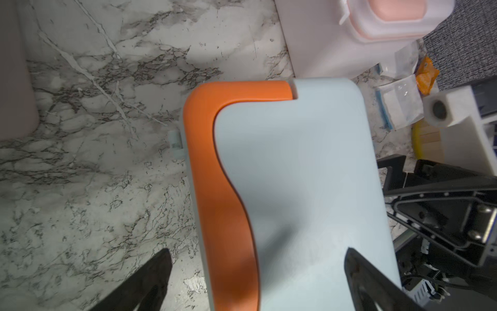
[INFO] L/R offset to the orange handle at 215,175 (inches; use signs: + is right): -1
